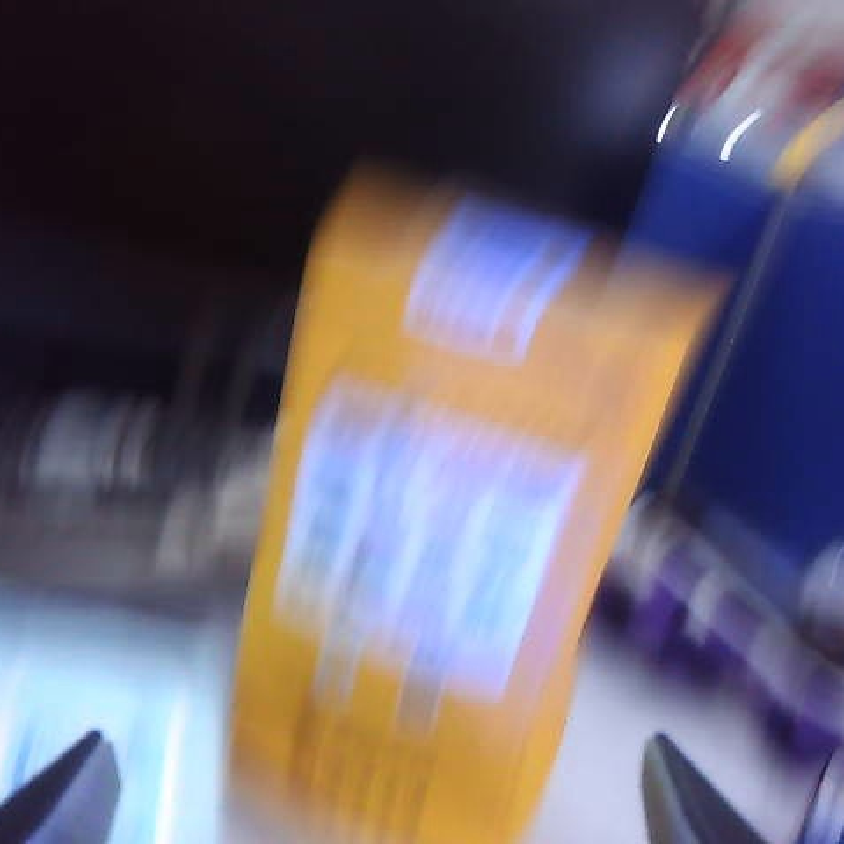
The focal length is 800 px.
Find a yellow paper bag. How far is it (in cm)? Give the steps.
Pixel: (456, 510)
Endpoints: (273, 464), (596, 579)
Apparent size = √((596 - 273)² + (579 - 464)²) = 343 px
Physical size ≈ 15.1 cm
Distance = focal length · physical size / apparent size = 800 · 15.1 / 343 = 35.2 cm
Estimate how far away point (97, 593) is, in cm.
52.1
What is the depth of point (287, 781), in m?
0.412
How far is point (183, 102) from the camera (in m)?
0.494
